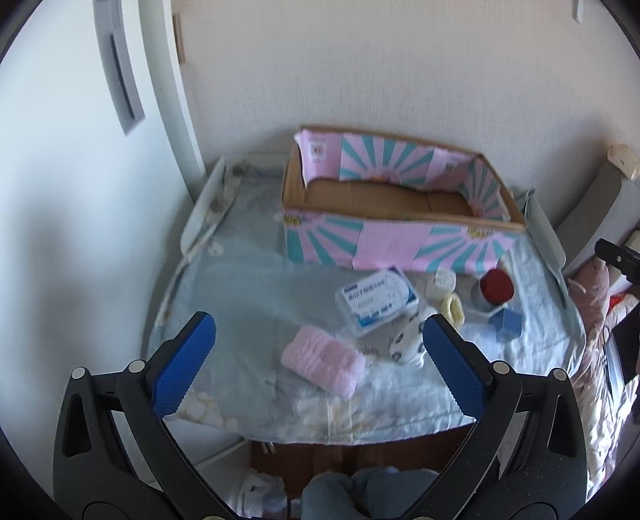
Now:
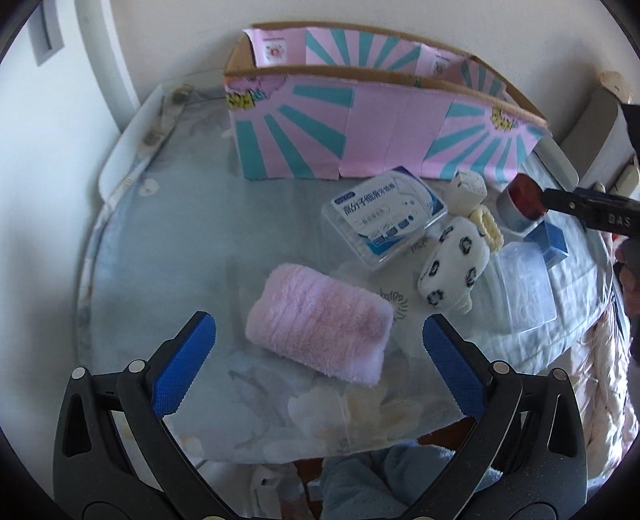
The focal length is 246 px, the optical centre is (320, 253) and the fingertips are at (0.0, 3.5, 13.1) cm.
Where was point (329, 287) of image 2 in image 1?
[331, 342]
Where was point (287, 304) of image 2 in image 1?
[307, 348]
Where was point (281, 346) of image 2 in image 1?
[300, 370]
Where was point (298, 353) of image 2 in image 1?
[309, 375]
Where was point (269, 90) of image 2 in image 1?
[310, 217]
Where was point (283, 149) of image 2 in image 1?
[316, 248]
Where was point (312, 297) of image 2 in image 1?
[321, 346]
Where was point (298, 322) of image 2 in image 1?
[311, 359]
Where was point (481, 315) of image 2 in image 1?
[429, 372]
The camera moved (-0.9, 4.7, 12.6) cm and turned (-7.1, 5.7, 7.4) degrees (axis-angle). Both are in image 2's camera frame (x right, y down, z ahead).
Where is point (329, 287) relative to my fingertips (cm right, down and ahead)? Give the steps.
Match in image 1: (331, 342)
Lens distortion: too large to triangulate
Depth ≈ 17.1 cm
Right of the camera = (x - centre x) × depth / focal length = (329 - 320) × 17.1 / 246 = 0.6 cm
Down from the camera = (y - centre y) × depth / focal length = (287 - 253) × 17.1 / 246 = 2.4 cm
From the fingertips = (right, down, depth) - fingertips = (0.6, 2.4, 17.1) - (0.0, 3.5, 13.1) = (0.6, -1.1, 4.0) cm
If I closed now, would that point be between the fingertips? no
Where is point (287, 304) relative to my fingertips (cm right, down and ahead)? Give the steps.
Match in image 1: (307, 348)
Lens distortion: too large to triangulate
Depth ≈ 16.3 cm
Right of the camera = (x - centre x) × depth / focal length = (287 - 320) × 16.3 / 246 = -2.2 cm
Down from the camera = (y - centre y) × depth / focal length = (304 - 253) × 16.3 / 246 = 3.4 cm
From the fingertips = (right, down, depth) - fingertips = (-2.2, 3.4, 16.3) - (0.0, 3.5, 13.1) = (-2.2, -0.1, 3.2) cm
If I closed now, would that point be between the fingertips? no
